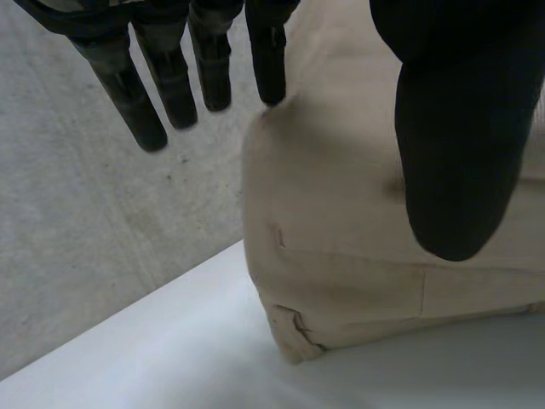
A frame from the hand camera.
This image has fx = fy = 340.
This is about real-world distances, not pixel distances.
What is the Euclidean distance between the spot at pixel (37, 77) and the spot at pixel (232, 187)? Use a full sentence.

Measured in 3D, the distance from the spot at pixel (37, 77) to the spot at pixel (232, 187) is 32.9 cm.

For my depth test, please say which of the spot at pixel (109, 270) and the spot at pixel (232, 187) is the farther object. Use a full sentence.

Comparing the spot at pixel (109, 270) with the spot at pixel (232, 187), the object at greater depth is the spot at pixel (232, 187).

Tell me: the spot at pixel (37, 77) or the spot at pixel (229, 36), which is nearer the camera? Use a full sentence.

From the camera's viewpoint, the closer of the spot at pixel (37, 77) and the spot at pixel (229, 36) is the spot at pixel (37, 77).

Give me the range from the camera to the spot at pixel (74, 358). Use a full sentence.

Judging by eye, the spot at pixel (74, 358) is 39.4 cm from the camera.

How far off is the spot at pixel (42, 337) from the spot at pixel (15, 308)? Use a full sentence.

The estimated distance from the spot at pixel (42, 337) to the spot at pixel (15, 308) is 5.0 cm.

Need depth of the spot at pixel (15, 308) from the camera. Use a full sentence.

Judging by eye, the spot at pixel (15, 308) is 42.2 cm from the camera.

